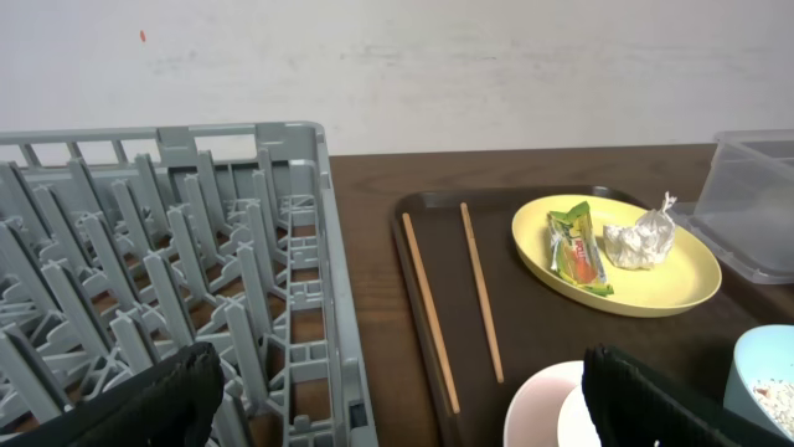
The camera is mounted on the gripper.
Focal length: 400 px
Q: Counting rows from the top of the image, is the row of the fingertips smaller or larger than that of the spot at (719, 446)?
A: Smaller.
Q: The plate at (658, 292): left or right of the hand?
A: Right.
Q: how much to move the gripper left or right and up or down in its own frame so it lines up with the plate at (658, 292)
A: Right 226 millimetres, then down 135 millimetres.
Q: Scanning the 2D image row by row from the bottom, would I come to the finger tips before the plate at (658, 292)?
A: Yes.
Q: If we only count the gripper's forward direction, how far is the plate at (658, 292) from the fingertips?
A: 217 millimetres.
